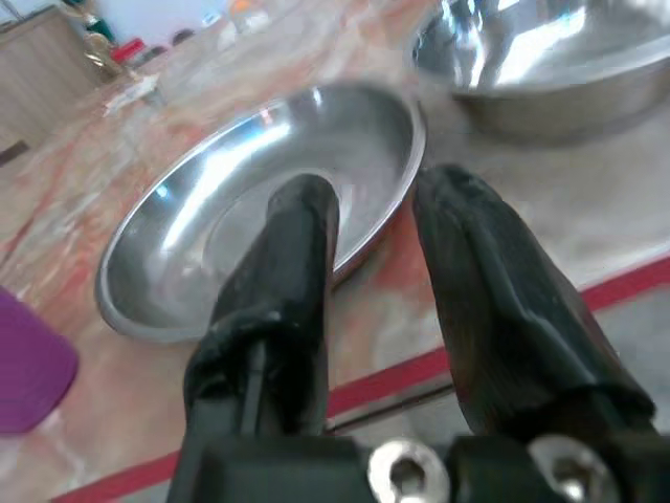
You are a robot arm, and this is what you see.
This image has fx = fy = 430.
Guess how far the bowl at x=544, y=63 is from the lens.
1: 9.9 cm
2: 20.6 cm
2
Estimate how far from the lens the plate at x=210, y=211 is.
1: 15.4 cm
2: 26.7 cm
2
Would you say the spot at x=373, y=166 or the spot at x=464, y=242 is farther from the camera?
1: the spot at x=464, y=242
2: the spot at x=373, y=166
2
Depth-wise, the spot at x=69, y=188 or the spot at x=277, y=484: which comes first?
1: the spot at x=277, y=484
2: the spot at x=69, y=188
1
